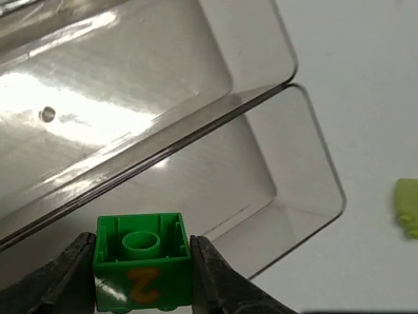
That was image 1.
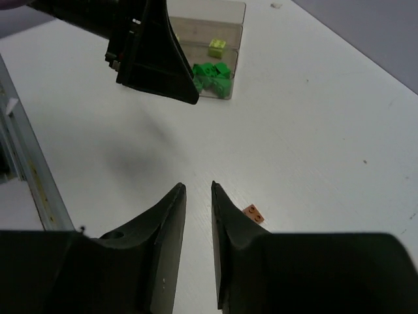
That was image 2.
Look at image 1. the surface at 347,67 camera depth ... 31.3 centimeters
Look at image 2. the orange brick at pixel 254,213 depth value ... 41.2 centimeters
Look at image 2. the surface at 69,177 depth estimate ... 44.5 centimeters
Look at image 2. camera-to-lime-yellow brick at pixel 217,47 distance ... 56.3 centimeters
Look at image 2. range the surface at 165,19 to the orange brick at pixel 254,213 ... 30.3 centimeters
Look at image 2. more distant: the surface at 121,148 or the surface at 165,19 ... The surface at 121,148
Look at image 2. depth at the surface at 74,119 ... 50.1 centimeters
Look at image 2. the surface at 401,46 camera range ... 51.6 centimeters
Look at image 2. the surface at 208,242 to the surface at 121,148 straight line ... 23.2 centimeters
